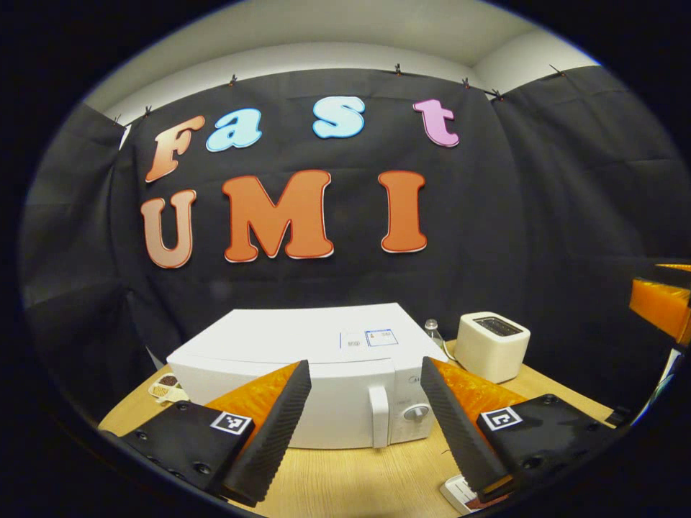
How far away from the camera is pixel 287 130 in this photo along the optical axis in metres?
0.66

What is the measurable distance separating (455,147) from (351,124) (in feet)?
1.25

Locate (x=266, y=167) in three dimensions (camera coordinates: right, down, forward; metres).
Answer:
(-0.259, -0.337, 0.662)

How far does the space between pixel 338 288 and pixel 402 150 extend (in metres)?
0.56

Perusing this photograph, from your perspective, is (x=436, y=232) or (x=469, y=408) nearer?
(x=469, y=408)

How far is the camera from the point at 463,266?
70.6 cm

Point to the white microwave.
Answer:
[301, 345]

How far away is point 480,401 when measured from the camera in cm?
7.4

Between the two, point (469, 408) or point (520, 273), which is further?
point (520, 273)

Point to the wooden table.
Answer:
[359,482]

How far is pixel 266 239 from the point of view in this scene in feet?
2.26

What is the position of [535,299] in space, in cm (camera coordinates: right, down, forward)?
(61.6, 15.0, 55.1)

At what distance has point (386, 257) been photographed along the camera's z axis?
0.71 m

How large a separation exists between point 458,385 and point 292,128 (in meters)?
0.85

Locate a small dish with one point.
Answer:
[165, 385]

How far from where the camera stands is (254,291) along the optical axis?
2.359 ft

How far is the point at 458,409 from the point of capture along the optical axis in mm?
72

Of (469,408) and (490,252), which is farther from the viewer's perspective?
(490,252)

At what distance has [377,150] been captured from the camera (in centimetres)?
66.9

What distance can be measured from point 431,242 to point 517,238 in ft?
1.13
